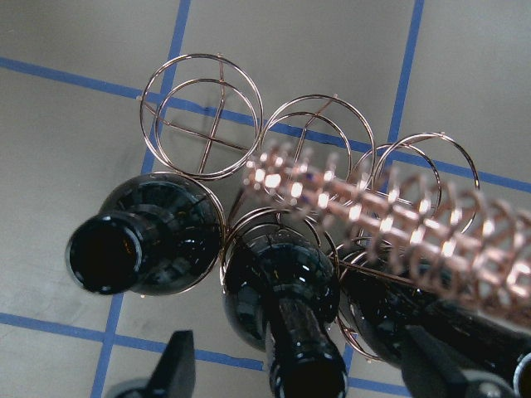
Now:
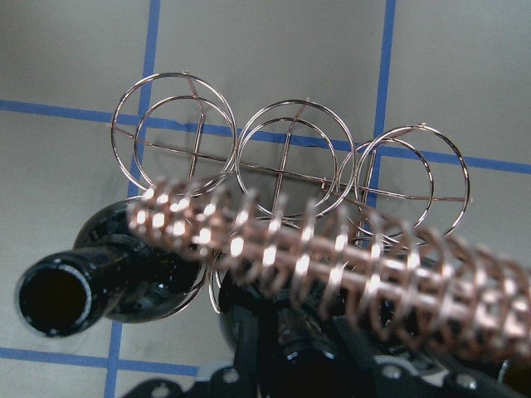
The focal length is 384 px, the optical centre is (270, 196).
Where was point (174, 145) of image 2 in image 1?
[191, 127]
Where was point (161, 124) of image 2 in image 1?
[182, 105]
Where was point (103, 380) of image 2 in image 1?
[97, 354]
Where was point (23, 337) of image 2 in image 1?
[21, 304]
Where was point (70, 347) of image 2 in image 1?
[68, 318]
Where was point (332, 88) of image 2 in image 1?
[352, 89]
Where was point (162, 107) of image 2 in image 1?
[187, 87]
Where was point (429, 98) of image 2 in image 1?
[444, 109]
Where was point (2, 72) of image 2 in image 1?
[27, 36]
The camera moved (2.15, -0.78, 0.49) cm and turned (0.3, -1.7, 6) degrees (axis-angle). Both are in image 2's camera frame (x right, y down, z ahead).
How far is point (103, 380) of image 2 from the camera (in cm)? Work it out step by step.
Match in image 1: (97, 354)
Lens distortion: small
Corrected for the turn = (97, 354) rotated by (-0.3, 1.7, -6) degrees = (127, 371)
Shift in x = 127 - 103 = 24 px
Pixels from centre = 127 - 270 = -143 px
Depth = (focal length · move right - pixels from centre · move ahead) / shift = (384 · 2.15 - (-143) · 0.49) / 24 = (825.6 - (-70.07)) / 24 = 895.67 / 24 = 37.3 cm
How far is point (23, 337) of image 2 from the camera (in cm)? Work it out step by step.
Match in image 1: (21, 304)
Lens distortion: small
Corrected for the turn = (21, 304) rotated by (-0.3, 1.7, -6) degrees = (49, 329)
Shift in x = 49 - 23 = 26 px
Pixels from centre = 49 - 270 = -221 px
Depth = (focal length · move right - pixels from centre · move ahead) / shift = (384 · 2.15 - (-221) · 0.49) / 26 = (825.6 - (-108.29)) / 26 = 933.89 / 26 = 35.9 cm
